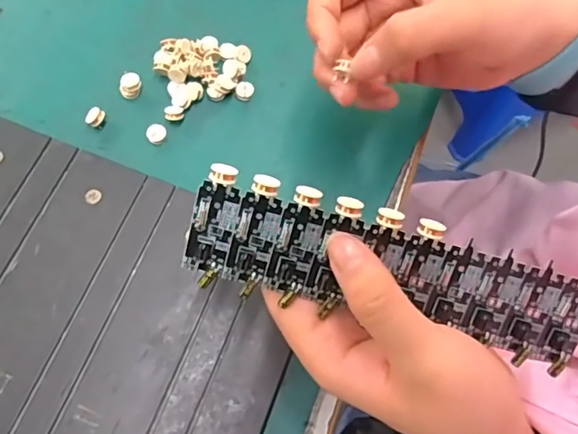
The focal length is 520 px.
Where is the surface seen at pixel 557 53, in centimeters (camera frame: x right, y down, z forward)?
(12.9, -7.8, 24.0)

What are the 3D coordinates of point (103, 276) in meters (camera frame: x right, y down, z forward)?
(-0.086, 0.027, 0.243)

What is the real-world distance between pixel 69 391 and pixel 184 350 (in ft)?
0.164

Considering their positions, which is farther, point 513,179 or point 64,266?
point 513,179

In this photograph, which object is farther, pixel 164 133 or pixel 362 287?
pixel 164 133

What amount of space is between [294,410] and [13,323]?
0.131 m

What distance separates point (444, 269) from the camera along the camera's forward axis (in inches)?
7.70

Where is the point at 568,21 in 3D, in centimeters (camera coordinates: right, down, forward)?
(12.7, -8.9, 22.7)

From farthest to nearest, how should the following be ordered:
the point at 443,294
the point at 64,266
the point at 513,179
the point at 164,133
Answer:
1. the point at 513,179
2. the point at 164,133
3. the point at 64,266
4. the point at 443,294

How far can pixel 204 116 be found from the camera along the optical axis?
28.7 cm

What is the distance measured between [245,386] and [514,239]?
0.816ft

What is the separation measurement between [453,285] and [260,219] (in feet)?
0.256

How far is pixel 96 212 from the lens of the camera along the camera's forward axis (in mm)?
252

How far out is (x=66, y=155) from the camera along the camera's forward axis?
10.19 inches

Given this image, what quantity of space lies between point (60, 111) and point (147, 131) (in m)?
0.051

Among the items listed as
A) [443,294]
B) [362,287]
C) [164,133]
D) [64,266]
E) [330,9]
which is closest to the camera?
[362,287]

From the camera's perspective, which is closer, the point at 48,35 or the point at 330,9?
the point at 330,9

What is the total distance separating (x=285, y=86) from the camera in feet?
0.972

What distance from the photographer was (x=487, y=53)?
0.214 m

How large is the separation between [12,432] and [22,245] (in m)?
0.079

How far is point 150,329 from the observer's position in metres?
0.236

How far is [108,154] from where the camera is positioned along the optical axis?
0.912ft

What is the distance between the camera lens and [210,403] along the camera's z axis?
0.750 feet
